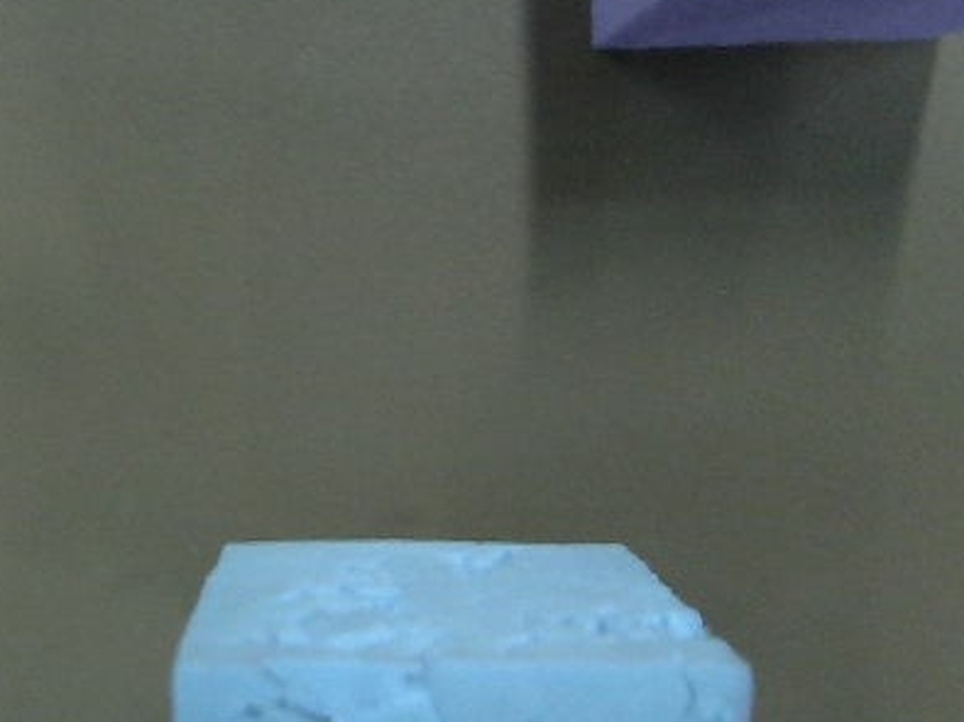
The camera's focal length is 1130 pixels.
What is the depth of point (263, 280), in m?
0.202
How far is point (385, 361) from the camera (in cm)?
20.1
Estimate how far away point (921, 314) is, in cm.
19.8
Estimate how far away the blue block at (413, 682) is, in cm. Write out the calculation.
Real span: about 5.7 cm
Endpoints: (172, 682), (752, 682)
Span in the image = 752 - 172 = 580 px
Depth = focal length * real span / span in the image = 1130 * 5.7 / 580 = 11.1 cm
